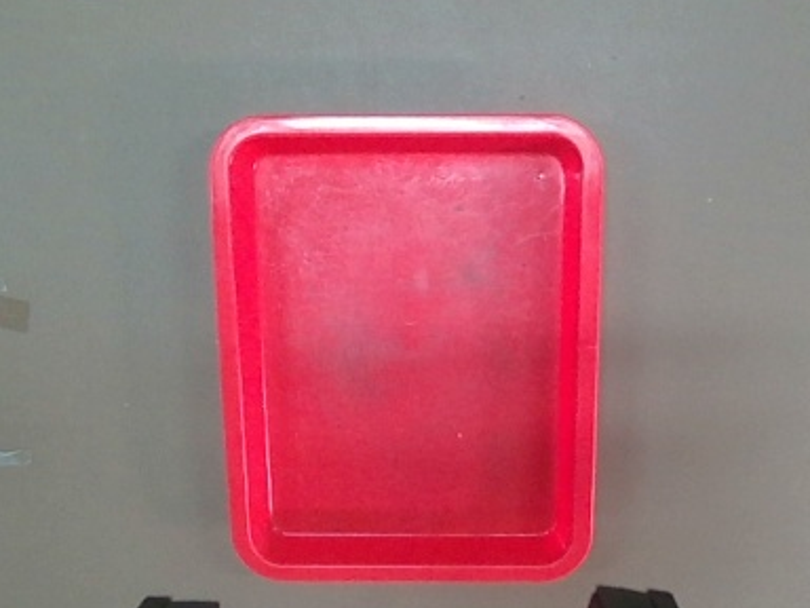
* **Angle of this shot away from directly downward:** 9°
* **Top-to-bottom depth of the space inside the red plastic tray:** 2.6 centimetres
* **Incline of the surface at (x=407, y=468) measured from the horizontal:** 0°
